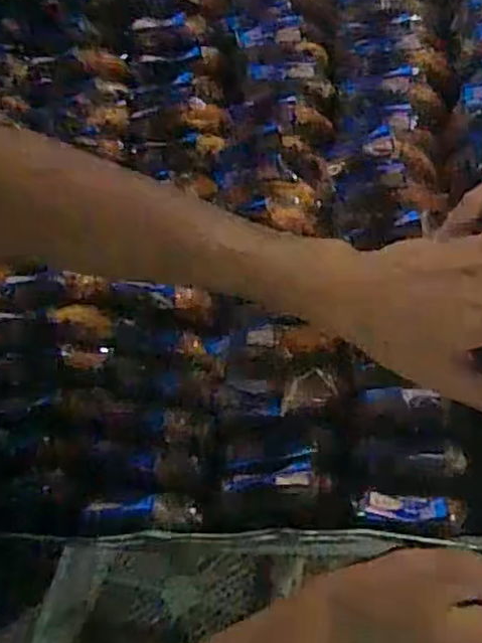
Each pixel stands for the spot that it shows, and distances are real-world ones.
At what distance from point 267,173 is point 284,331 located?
12.4cm

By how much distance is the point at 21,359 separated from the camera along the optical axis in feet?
1.769

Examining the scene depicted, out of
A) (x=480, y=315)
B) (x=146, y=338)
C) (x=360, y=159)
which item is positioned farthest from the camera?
(x=146, y=338)

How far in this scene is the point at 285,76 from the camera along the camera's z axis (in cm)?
51.5

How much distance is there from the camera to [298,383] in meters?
0.476

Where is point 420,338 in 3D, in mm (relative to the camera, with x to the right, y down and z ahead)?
(109, 10, 406)

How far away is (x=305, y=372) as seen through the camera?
47.7 centimetres

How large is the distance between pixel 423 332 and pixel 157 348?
205 millimetres

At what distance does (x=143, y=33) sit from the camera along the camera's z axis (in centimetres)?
53.8

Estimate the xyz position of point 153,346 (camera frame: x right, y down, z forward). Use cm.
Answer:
(-6.3, 1.6, 51.8)

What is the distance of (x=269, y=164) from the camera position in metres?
0.504

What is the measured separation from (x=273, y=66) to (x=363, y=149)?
0.113 meters

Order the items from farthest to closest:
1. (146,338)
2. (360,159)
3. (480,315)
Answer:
(146,338) → (360,159) → (480,315)

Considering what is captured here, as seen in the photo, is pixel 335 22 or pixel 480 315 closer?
pixel 480 315

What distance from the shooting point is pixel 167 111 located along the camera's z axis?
1.769ft

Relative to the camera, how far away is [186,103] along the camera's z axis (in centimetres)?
53.5

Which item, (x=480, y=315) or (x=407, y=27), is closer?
(x=480, y=315)

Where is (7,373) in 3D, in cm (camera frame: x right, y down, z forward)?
(-17.2, 3.6, 53.8)

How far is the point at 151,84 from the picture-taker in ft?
1.775

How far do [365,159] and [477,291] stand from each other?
0.134m

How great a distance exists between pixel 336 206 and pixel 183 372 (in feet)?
0.540

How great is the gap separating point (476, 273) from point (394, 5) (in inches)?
9.14
